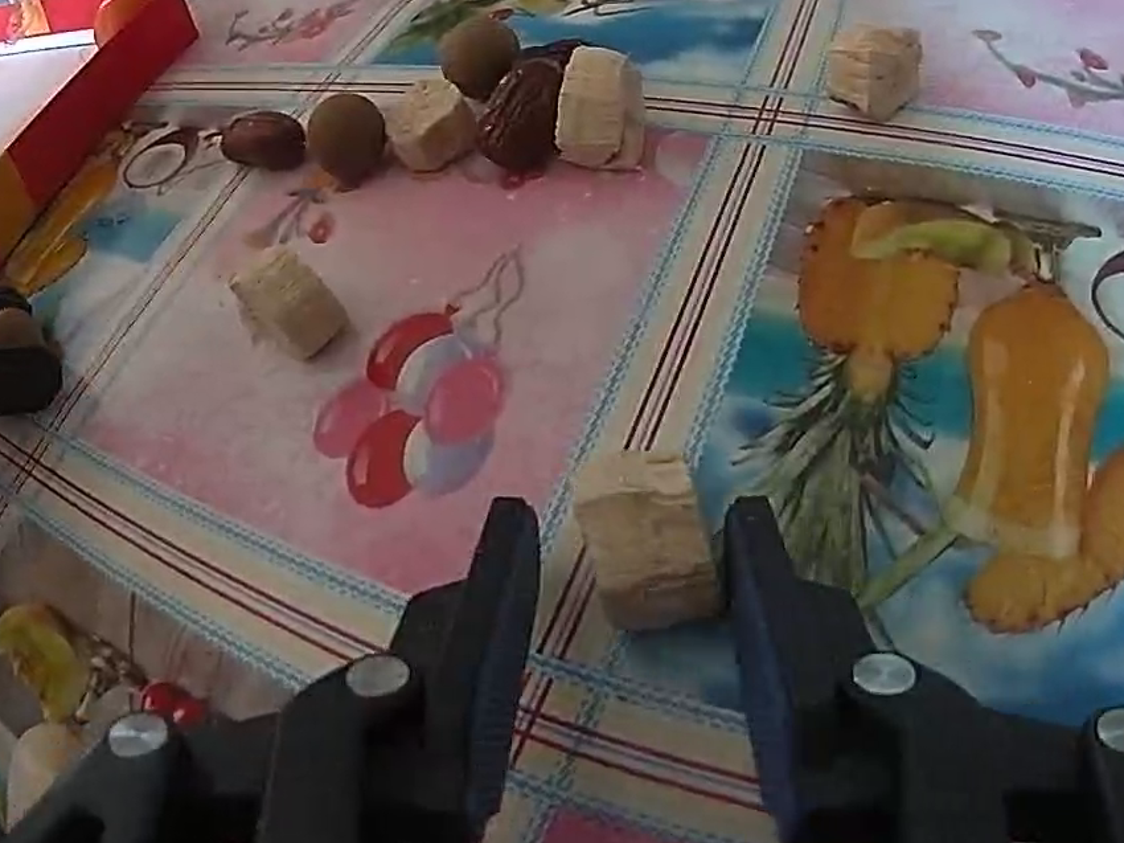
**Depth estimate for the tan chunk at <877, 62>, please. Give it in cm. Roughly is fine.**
Approximately 18 centimeters.

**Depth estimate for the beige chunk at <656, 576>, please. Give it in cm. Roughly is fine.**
Approximately 11 centimeters.

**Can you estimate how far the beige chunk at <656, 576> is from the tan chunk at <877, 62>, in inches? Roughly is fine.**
Approximately 5 inches.

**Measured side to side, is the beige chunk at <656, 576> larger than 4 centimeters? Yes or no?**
No.

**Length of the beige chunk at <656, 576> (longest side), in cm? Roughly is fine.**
Approximately 3 centimeters.

